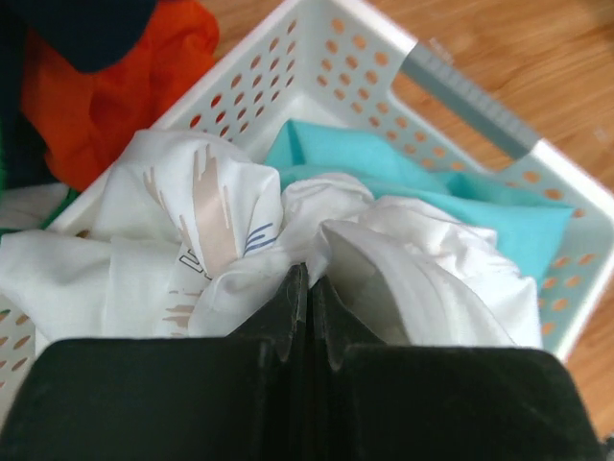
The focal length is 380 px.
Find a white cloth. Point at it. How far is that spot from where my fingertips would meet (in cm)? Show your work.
Where the fingertips would meet: pixel (310, 280), depth ≈ 14.9 cm
White cloth: pixel (197, 234), depth ≈ 13.7 cm
Ahead = object depth - fingertip depth = 13.7 - 14.9 = -1.2 cm
Right of the fingertips ≈ -4.2 cm
Down from the fingertips ≈ -1.8 cm
Total distance = √(ahead² + right² + down²) = √((-1.2)² + (-4.2)² + (-1.8)²) = 4.7 cm
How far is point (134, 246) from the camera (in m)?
0.137
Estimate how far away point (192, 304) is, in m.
0.134
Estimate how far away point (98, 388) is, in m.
0.031
